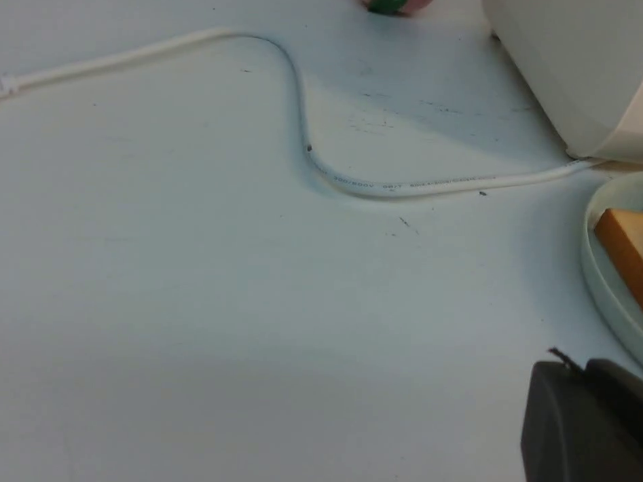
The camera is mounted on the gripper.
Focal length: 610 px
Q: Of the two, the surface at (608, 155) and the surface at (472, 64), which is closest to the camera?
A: surface at (608, 155)
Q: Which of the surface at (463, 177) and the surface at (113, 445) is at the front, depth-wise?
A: surface at (113, 445)
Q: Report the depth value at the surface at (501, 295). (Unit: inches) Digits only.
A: 11.9
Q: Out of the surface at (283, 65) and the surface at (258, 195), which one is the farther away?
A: surface at (283, 65)
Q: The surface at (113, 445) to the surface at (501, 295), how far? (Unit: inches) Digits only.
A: 7.5
